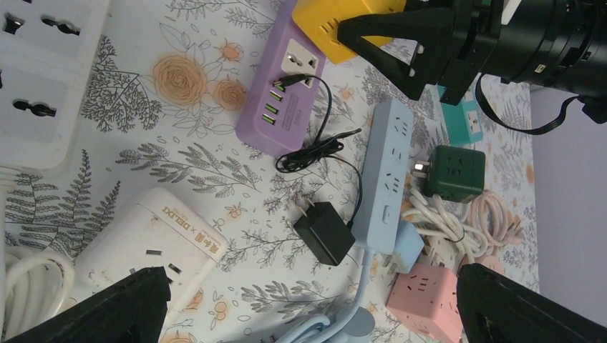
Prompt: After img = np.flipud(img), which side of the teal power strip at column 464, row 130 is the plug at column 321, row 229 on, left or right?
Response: left

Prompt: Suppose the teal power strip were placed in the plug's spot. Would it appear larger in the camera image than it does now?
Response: yes

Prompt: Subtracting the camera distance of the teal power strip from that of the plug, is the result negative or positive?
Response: negative

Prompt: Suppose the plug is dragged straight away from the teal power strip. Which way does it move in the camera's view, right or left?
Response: left

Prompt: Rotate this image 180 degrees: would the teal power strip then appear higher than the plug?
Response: no

